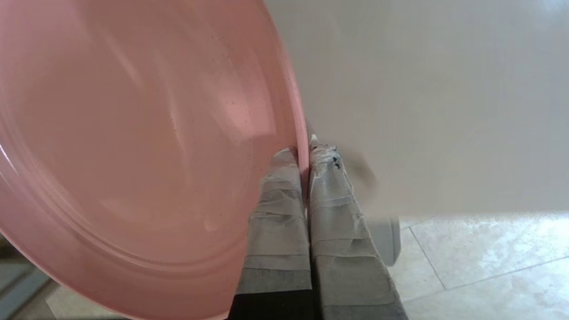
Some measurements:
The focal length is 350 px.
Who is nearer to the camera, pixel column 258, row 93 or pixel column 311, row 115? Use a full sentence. Of pixel column 258, row 93 and pixel column 311, row 115, the one in front from the camera's view is pixel column 258, row 93.
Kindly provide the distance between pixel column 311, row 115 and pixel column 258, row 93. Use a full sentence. As the crow flies, pixel column 311, row 115 to pixel column 258, row 93 is 1.6 in.
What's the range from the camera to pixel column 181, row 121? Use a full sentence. Relative to the camera, pixel column 181, row 121 sits at a depth of 7.0 in.
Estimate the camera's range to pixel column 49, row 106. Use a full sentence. The depth of pixel column 49, row 106 is 7.3 in.
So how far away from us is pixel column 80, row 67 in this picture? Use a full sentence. The z-distance from the camera to pixel column 80, row 67 is 7.1 in.
